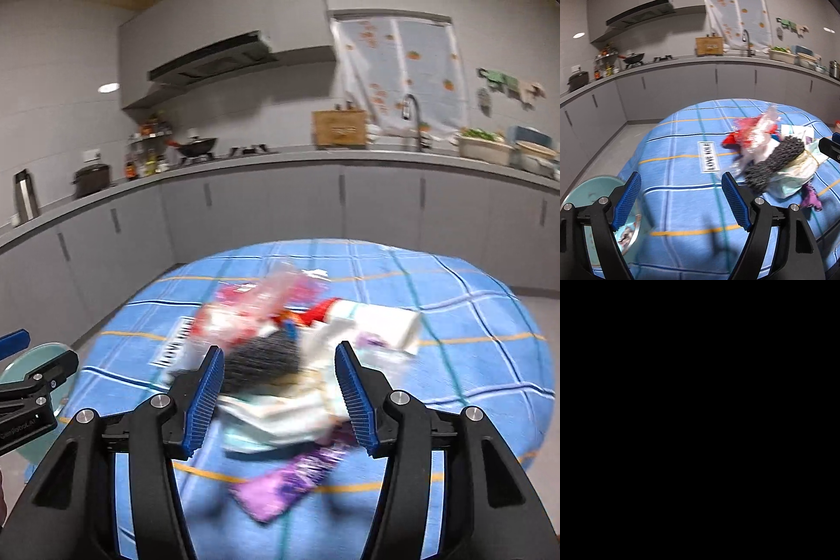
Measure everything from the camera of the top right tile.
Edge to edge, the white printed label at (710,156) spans 4 centimetres.
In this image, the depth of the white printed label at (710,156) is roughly 28 centimetres.
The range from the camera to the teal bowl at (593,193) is 29 centimetres.
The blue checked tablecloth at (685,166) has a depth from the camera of 26 centimetres.
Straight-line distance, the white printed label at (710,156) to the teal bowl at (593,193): 31 centimetres.
